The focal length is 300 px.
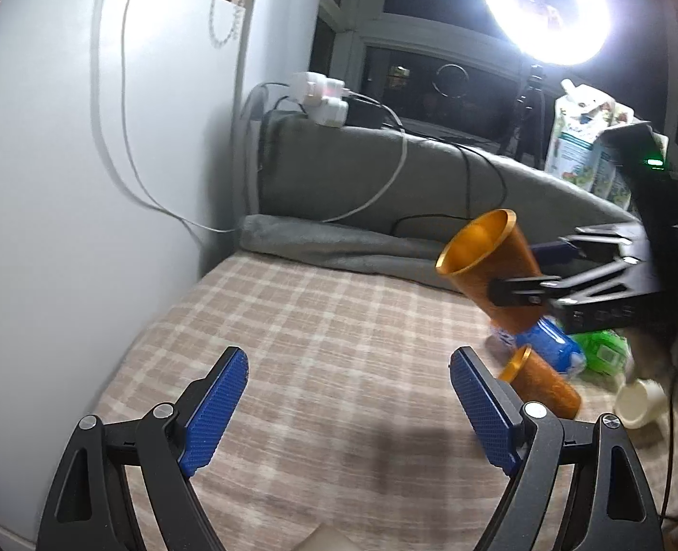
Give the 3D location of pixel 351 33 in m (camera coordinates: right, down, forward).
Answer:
(0.036, -0.890, 0.817)

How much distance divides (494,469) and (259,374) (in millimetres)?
226

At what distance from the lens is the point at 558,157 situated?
0.418 meters

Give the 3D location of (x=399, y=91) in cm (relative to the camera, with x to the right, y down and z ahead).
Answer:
(22.9, -71.6, 96.9)

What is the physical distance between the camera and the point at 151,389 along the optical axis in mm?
213

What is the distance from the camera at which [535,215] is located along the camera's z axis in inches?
14.26

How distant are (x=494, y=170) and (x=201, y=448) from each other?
42.8cm

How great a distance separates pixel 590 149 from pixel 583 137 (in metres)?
0.026

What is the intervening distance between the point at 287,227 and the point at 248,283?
102 millimetres

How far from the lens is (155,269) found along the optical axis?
0.325m

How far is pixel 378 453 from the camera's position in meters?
0.199

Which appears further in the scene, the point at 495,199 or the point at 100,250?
the point at 495,199

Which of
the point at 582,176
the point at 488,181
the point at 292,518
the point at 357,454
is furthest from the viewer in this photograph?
the point at 582,176

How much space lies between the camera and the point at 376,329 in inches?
12.74

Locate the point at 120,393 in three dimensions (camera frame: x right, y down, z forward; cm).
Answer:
(-20.1, 10.8, 20.0)

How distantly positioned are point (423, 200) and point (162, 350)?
378mm

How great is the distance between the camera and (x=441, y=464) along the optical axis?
19.1cm

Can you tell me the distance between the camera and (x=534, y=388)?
19.8 cm

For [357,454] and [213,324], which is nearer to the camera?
[357,454]

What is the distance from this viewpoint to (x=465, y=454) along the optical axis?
198 mm

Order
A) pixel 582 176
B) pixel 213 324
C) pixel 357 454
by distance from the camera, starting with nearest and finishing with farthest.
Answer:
pixel 357 454 < pixel 213 324 < pixel 582 176

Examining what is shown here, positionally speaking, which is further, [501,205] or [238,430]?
[501,205]

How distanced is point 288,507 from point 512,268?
0.225 m
